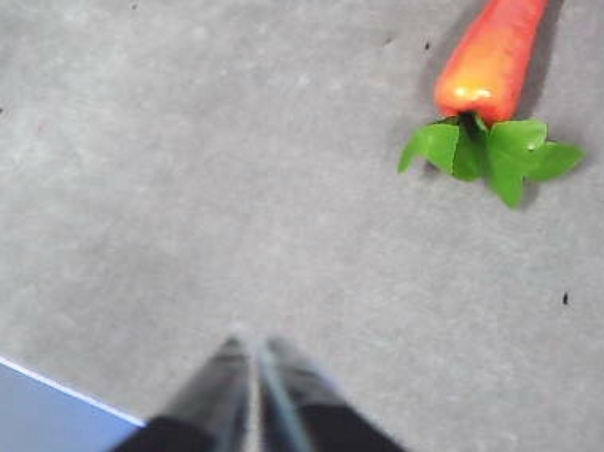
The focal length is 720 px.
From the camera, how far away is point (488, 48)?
36.9cm

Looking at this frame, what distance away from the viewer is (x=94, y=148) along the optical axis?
1.504ft

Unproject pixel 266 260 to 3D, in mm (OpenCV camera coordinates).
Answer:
(-19, 19, 394)

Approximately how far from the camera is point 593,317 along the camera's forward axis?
336mm

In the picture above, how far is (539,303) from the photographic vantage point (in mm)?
346

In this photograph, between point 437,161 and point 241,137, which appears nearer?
point 437,161

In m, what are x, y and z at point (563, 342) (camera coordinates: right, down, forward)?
(0.118, 0.053, 0.336)

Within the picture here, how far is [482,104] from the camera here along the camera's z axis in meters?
0.360

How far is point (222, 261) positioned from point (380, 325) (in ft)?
0.316

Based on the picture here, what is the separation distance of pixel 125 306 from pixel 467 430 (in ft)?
0.645

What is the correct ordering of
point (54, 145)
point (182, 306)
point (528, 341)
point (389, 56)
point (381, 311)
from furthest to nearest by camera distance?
point (54, 145) > point (389, 56) > point (182, 306) > point (381, 311) > point (528, 341)

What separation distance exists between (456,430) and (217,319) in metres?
0.135

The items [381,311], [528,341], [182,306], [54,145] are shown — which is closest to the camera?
[528,341]

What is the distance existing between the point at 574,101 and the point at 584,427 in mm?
164

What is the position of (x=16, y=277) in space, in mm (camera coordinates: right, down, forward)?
(-177, 32, 436)

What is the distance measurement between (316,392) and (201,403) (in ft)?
0.057

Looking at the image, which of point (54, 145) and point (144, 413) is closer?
point (144, 413)

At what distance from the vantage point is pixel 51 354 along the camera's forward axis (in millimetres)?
409

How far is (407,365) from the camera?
1.153 ft

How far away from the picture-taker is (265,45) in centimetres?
45.0

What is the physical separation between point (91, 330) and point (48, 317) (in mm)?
32

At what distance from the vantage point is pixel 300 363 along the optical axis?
36.6 cm

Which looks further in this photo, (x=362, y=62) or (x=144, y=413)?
(x=362, y=62)
